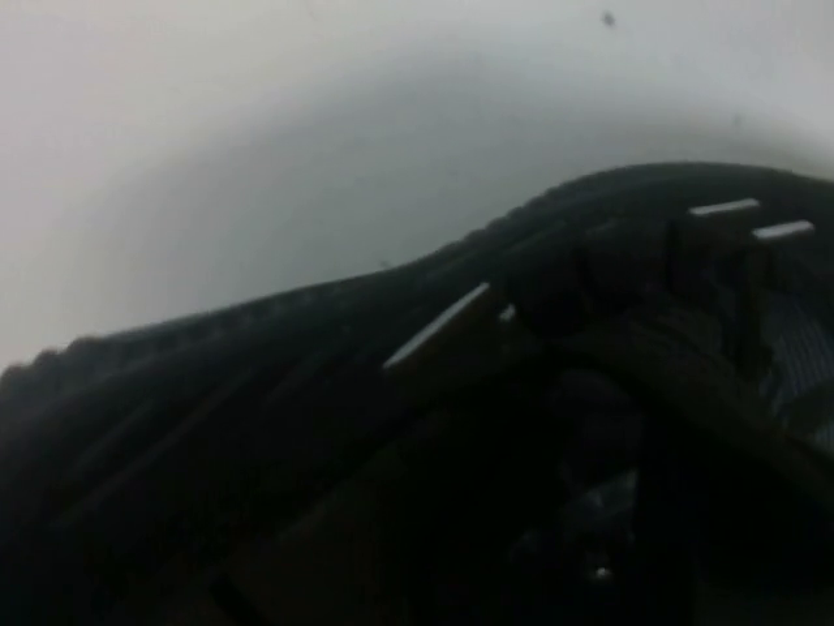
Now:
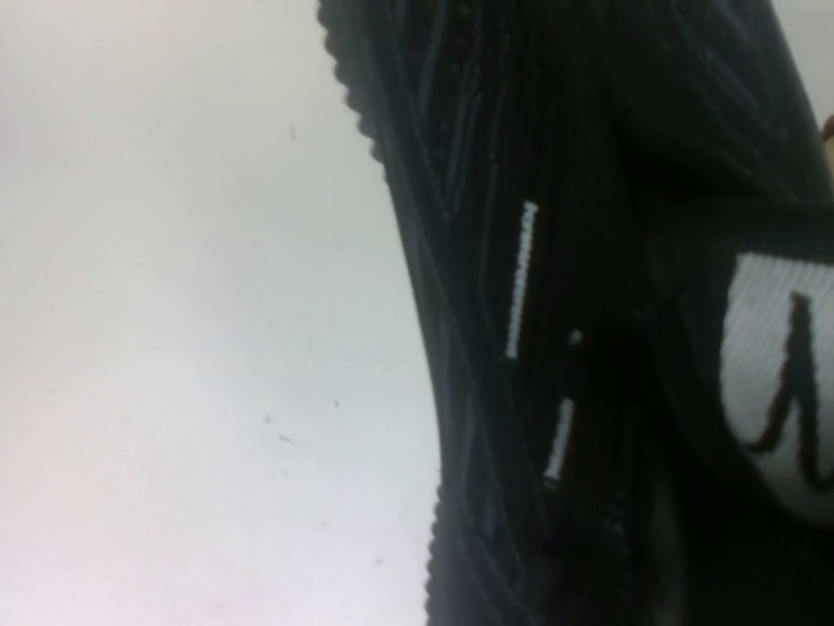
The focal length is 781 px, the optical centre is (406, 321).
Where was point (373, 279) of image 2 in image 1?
[396, 64]
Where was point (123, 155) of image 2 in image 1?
out of view
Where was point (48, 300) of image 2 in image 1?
out of view
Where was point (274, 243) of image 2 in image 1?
[234, 49]
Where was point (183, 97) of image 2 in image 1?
out of view
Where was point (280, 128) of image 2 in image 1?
out of view
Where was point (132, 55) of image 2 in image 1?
out of view
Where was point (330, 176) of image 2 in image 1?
out of view
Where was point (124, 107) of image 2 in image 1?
out of view
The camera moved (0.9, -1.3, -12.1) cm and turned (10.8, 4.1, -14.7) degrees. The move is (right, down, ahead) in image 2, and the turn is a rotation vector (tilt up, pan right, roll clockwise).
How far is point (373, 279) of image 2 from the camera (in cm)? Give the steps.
Match in image 1: (396, 64)
Lens distortion: small
With the camera's turn undone = (396, 64) rotated by (-10.8, -4.1, 14.7) degrees = (387, 216)
Disparity in y = 216 - 279 = -63 px
Pixels from centre = 216 - 321 = -105 px
Depth = (focal length × move down - pixels from centre × move ahead) / disparity = (781 × (-1.3) - (-105) × (-12.1)) / (-63) = (-1015.3 - 1270.5) / (-63) = -2285.8 / (-63) = 36.3 cm
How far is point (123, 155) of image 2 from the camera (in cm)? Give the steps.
Match in image 1: out of view, so can't triangulate
Depth by eye ≈ 37.5 cm
